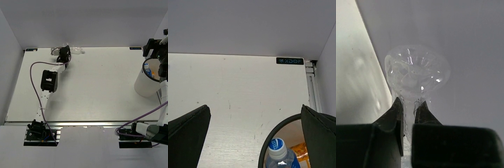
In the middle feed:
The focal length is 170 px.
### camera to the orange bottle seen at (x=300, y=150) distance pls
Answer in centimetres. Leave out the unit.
37.3

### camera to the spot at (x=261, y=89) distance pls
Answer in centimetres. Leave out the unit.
61.6

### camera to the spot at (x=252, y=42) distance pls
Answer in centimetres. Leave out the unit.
64.0

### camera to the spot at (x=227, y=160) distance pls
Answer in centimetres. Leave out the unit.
49.1

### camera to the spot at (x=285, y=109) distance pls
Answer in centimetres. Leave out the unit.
57.2

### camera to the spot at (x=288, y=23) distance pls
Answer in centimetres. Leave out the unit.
56.2

